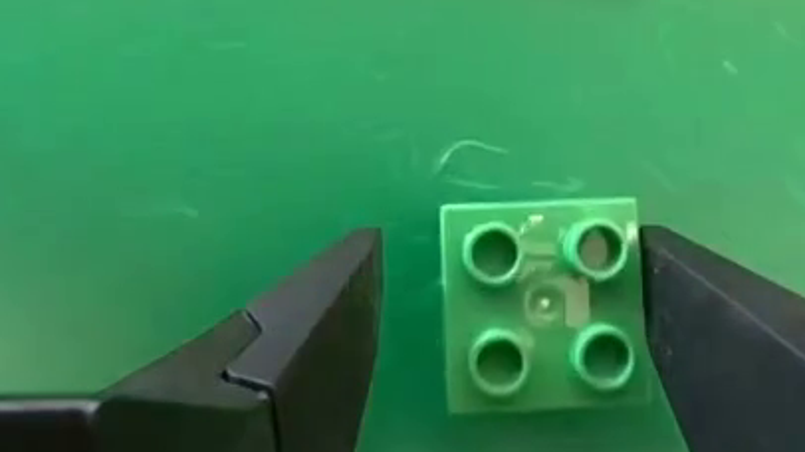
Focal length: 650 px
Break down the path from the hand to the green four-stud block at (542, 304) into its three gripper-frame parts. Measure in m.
right: 0.002 m; down: 0.004 m; back: 0.006 m
